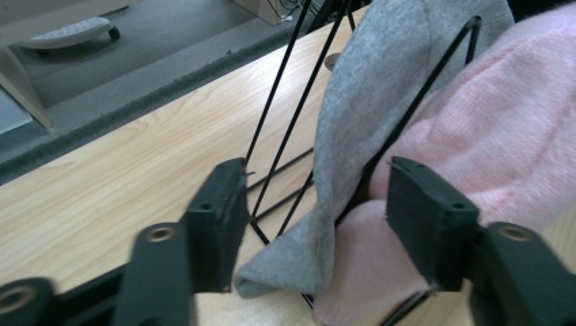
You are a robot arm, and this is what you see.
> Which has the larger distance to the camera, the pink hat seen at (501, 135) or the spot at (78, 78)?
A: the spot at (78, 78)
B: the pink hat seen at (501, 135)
A
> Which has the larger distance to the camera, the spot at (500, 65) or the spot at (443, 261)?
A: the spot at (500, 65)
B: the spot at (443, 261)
A
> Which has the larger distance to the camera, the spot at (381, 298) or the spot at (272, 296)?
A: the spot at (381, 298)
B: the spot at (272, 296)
B
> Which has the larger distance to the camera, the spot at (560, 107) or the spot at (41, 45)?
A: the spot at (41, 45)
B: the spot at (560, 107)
A
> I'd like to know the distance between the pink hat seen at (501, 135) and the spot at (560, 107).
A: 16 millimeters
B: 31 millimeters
A
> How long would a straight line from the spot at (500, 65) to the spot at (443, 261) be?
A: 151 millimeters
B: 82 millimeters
B
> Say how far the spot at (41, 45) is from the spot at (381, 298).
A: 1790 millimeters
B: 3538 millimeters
A
